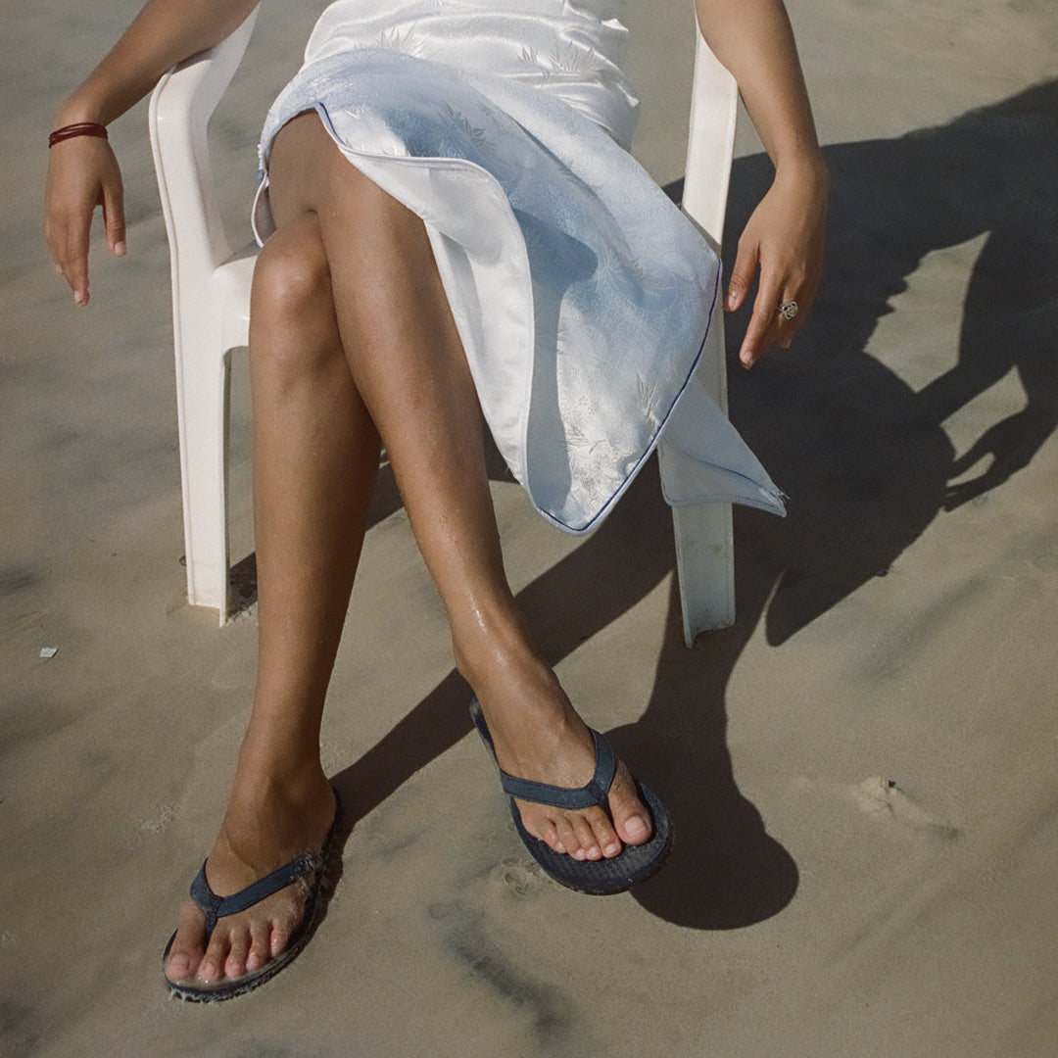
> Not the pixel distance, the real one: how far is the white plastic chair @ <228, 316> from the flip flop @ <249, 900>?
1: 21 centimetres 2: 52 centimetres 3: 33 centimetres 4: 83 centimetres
2
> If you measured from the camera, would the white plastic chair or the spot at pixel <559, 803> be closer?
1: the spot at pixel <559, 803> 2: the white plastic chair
1
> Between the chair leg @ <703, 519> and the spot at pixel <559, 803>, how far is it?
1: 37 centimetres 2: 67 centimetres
1
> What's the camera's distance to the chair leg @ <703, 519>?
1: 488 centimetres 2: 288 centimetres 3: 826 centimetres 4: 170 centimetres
4
